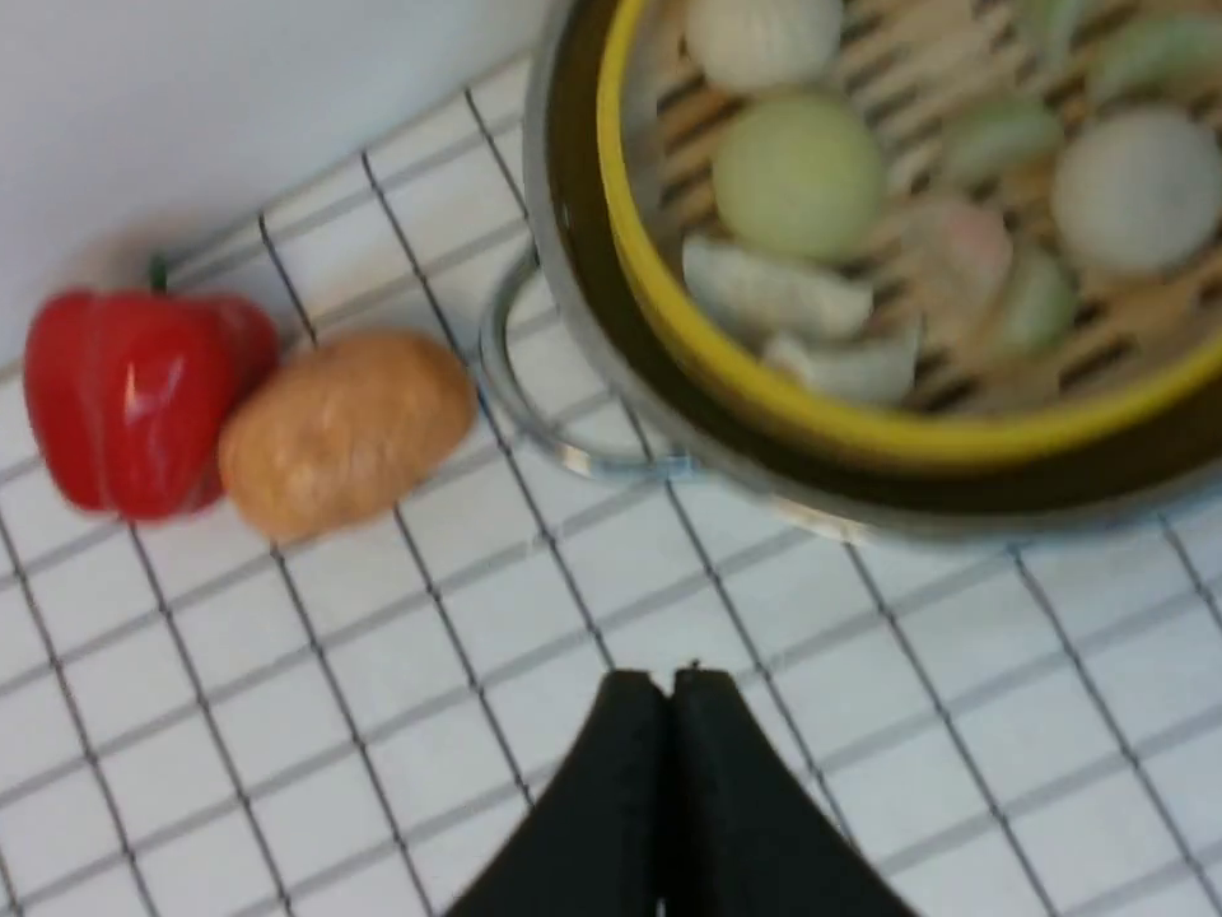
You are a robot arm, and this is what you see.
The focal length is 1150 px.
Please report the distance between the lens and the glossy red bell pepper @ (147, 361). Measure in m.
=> 0.364m
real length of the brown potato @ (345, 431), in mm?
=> 86mm
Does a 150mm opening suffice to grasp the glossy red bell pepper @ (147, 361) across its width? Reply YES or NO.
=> YES
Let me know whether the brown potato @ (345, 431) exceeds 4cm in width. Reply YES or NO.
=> YES
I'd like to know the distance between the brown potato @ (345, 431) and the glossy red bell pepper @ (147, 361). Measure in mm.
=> 66mm
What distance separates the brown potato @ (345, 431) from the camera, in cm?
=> 36.5cm
